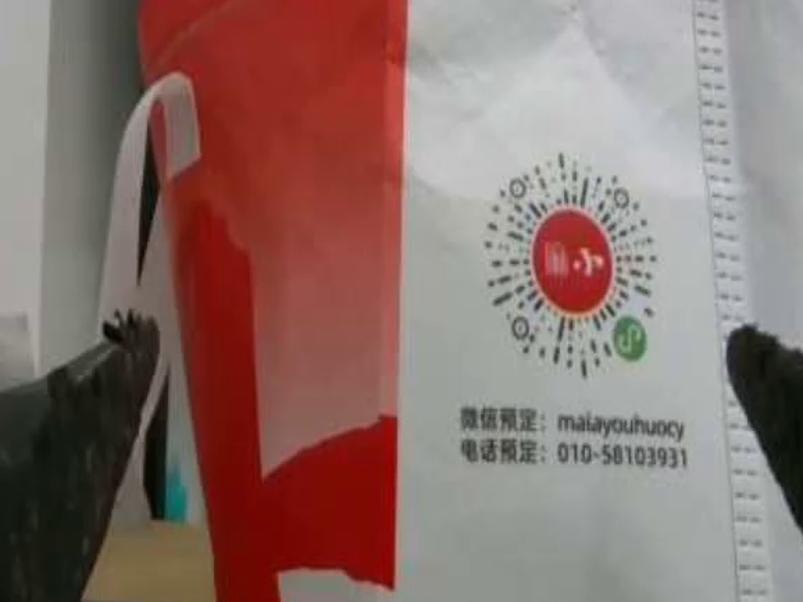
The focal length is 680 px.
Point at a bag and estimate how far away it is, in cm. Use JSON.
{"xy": [443, 281], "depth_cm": 18.2}
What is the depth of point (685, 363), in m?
0.180
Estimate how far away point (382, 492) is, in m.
0.176
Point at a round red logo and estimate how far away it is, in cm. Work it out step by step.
Location: (573, 249)
Edge pixels: (532, 262), (613, 262)
Size in the image = 613 − 532 = 81 px
Real size ≈ 2.2 cm
Depth = focal length × real size / size in the image = 680 × 2.2 / 81 = 18.5 cm
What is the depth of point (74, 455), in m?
0.092
